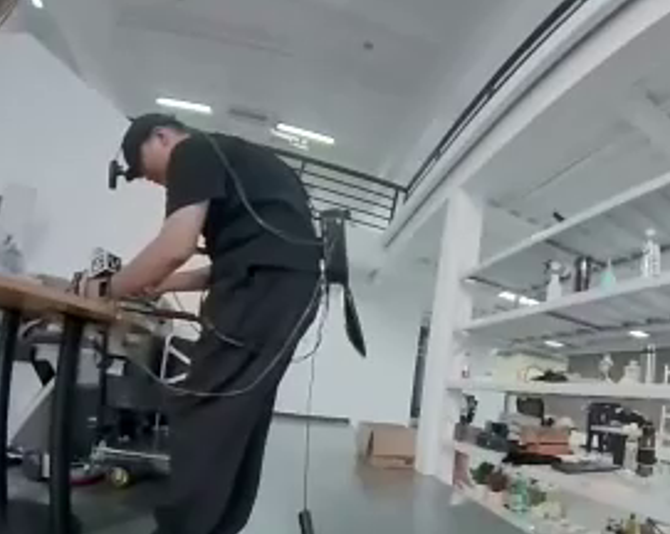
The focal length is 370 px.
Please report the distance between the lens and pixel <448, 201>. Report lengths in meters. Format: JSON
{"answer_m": 3.18}

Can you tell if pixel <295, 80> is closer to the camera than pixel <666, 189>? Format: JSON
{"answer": false}

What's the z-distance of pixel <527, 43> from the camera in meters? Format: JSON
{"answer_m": 2.75}

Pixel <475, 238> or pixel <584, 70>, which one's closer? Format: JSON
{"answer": "pixel <584, 70>"}

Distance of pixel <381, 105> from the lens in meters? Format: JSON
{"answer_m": 6.77}

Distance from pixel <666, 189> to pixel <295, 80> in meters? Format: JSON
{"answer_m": 6.61}

